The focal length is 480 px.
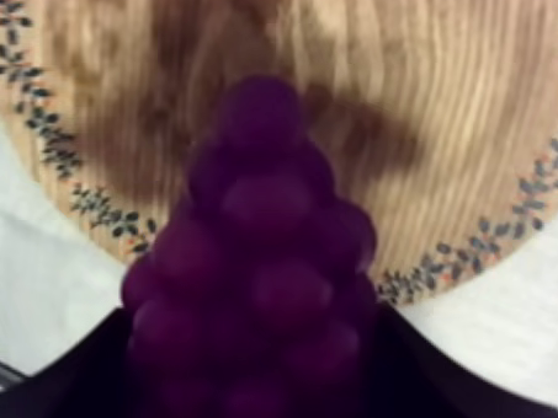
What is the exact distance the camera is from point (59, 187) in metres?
0.221

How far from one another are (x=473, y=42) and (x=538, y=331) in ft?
0.552

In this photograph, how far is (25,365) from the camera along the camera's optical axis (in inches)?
11.51

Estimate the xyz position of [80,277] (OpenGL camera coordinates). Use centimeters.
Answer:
(-11.2, -3.9, -25.4)

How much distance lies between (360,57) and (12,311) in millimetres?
257

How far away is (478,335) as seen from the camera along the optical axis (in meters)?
0.246

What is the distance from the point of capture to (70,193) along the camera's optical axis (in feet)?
0.728

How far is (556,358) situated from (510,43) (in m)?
0.192

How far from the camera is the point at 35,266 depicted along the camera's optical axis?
254 millimetres

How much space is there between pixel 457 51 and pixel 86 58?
6.46 inches

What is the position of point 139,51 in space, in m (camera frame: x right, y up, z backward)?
(-0.062, 0.071, -0.199)

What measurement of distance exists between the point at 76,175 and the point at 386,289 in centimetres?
16.0

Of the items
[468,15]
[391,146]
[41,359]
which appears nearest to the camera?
[468,15]

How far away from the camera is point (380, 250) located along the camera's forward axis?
8.68 inches

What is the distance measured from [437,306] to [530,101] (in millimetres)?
116

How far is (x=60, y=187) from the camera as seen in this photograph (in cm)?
22.1

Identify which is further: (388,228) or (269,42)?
(388,228)

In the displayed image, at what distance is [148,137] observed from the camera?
0.703 feet

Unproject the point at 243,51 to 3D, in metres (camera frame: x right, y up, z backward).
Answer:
(-0.015, 0.067, -0.196)

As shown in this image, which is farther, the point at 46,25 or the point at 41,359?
the point at 41,359

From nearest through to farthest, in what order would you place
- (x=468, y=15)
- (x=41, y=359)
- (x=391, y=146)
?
(x=468, y=15)
(x=391, y=146)
(x=41, y=359)

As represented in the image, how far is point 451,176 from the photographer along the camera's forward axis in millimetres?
205
